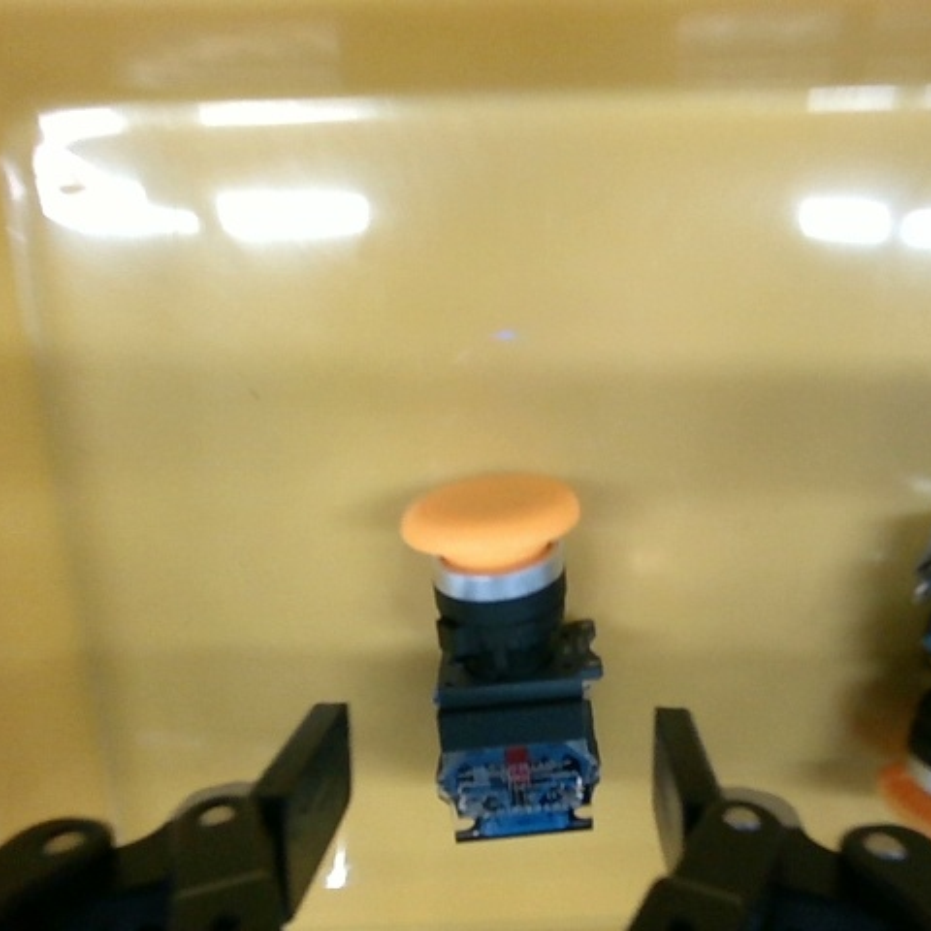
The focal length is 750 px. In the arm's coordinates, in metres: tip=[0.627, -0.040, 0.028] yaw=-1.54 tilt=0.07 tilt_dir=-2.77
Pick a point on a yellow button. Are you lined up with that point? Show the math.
Yellow button: pixel (487, 524)
Spot straight below the gripper: (506, 737)
Gap right in the image ~ -0.003 m
Gap up in the image ~ 0.048 m
Image right, in the arm's axes = (cos(yaw), sin(yaw)) = (cos(-1.54), sin(-1.54)) = (0.031, -1.000)
Image up, in the arm's axes = (-sin(yaw), cos(yaw)) = (1.000, 0.031)
Move = gap right * image right + gap up * image up = -0.003 * (0.031, -1.000) + 0.048 * (1.000, 0.031) = (0.048, 0.004) m
Goal = tip + move = (0.627, -0.040) + (0.048, 0.004) = (0.675, -0.036) m
Distance to move = sqrt(0.048**2 + 0.004**2) = 0.048 m
Lined up (within 0.02 m)? 0.048 >= 0.02, so no
